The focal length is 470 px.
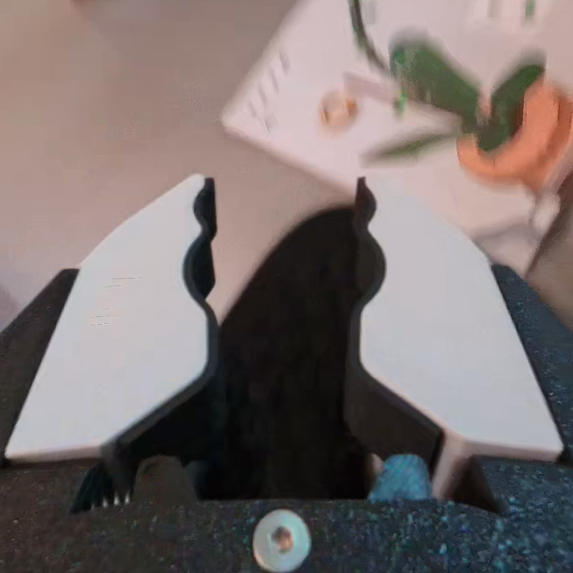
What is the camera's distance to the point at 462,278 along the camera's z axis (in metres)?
0.090

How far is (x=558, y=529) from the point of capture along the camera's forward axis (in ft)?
0.194

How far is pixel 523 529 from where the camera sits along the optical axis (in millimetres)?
56

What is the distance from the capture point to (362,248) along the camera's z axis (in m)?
0.097

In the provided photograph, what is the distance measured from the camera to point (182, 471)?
6.3 centimetres

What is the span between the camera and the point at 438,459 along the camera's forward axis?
0.067 meters

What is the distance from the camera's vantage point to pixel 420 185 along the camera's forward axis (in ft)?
0.713

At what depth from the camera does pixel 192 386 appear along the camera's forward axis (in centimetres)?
7.3
